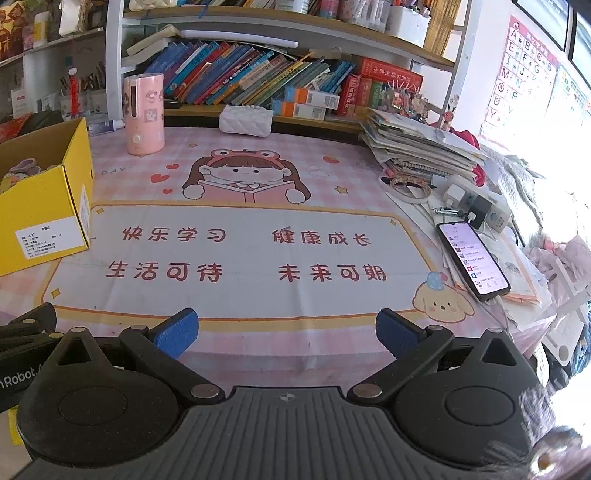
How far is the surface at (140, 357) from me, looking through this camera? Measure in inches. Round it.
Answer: about 3 inches
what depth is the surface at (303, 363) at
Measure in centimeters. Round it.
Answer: about 23 centimeters
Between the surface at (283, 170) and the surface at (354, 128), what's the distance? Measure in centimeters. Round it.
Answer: about 34 centimeters
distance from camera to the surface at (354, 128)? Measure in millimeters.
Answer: about 713 millimeters
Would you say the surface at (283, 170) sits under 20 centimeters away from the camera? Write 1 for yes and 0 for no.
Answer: 0
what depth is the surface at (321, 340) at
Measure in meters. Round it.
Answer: about 0.25 meters
